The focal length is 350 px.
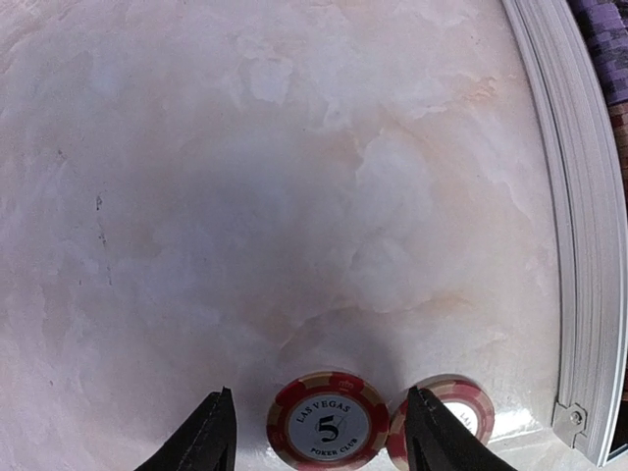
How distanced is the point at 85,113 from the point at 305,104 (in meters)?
0.082

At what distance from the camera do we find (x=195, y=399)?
4.00 inches

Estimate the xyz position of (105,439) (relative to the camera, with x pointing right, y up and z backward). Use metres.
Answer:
(-0.081, -0.078, -0.101)

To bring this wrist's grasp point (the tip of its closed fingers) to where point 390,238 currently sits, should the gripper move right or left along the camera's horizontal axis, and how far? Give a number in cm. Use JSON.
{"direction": "right", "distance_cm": 2.1}

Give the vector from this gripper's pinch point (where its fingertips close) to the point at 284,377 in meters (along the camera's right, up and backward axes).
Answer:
(-0.011, 0.007, -0.008)

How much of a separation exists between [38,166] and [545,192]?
0.619ft

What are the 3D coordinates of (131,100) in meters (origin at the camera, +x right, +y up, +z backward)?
(-0.064, 0.047, -0.103)

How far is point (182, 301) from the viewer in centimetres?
10.2

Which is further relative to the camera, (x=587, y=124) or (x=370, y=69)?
(x=370, y=69)

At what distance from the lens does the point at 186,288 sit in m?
0.102

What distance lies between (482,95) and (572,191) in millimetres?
45

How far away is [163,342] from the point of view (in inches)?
4.01

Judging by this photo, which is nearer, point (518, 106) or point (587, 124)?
point (587, 124)

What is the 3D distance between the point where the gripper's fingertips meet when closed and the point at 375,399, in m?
0.019

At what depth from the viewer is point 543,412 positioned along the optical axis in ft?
0.336

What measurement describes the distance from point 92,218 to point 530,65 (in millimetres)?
165

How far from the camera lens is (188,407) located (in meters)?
0.102

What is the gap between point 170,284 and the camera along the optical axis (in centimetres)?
10.2

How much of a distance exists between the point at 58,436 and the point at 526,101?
0.229 metres

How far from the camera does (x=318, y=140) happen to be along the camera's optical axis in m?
0.103

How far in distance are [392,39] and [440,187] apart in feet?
0.177

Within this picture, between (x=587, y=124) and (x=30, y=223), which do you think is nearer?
(x=587, y=124)

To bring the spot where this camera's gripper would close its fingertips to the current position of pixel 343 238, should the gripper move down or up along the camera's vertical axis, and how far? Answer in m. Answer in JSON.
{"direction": "up", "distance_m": 0.050}

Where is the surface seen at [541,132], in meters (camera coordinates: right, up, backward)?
(0.082, 0.038, -0.104)

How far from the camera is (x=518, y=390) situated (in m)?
0.103
